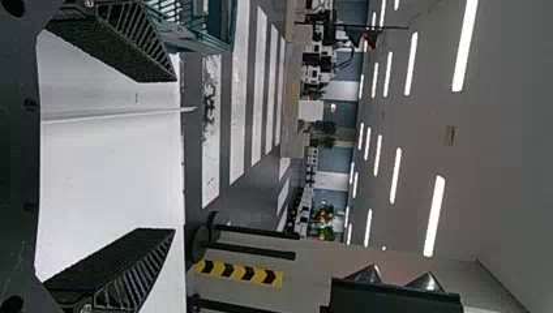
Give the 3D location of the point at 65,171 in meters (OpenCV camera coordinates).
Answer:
(-0.260, 0.020, 0.346)

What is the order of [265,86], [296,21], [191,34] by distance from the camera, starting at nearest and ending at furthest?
[191,34], [265,86], [296,21]

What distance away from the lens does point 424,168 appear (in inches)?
179.37

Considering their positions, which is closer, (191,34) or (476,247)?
(191,34)

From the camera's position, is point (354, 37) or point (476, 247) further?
point (354, 37)

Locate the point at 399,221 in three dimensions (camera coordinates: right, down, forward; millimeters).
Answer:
(2438, 1308, 5584)

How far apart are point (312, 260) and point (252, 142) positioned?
194.4cm

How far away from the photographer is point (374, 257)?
282.7cm

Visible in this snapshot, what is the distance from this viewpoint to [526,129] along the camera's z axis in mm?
2347

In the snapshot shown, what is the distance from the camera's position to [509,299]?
2.264 metres

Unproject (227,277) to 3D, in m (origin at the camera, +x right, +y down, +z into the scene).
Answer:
(-0.432, 1.075, 2.480)

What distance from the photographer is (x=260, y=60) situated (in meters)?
4.111

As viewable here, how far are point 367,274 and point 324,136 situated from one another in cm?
1149.2

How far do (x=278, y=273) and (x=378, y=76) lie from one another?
8.332 meters

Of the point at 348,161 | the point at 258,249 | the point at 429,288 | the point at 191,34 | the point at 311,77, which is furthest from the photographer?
the point at 348,161

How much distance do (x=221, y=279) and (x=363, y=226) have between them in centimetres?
770.9

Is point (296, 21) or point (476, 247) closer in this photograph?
point (476, 247)

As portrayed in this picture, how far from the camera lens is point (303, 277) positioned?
96.48 inches

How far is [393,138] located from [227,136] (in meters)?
5.004

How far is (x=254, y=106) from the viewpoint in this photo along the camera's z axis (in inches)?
160.22

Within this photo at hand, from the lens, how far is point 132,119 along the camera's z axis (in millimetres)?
459

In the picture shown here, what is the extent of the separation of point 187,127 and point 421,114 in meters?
4.298

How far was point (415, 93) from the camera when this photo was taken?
212.12 inches
